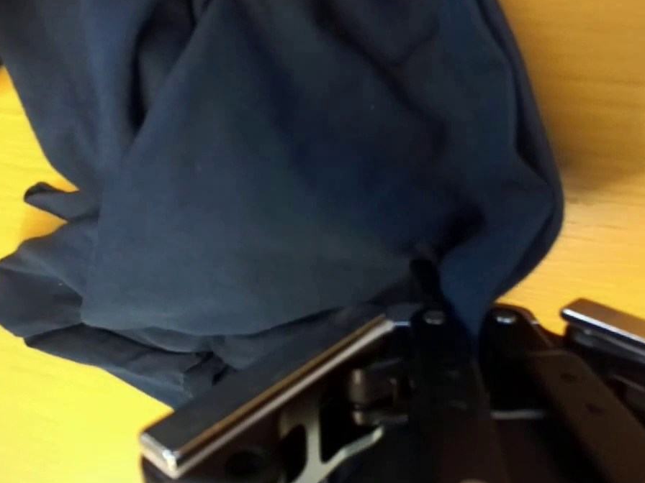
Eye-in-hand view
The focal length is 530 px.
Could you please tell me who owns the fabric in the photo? I'm sorry, but I can't tell who owns the fabric from a photo.
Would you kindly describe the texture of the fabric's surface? Soft, with folds and wrinkles
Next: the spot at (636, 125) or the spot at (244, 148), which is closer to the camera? the spot at (636, 125)
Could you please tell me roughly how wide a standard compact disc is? About 12 centimetres across
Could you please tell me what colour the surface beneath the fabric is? The surface is a yellow-orange colour.
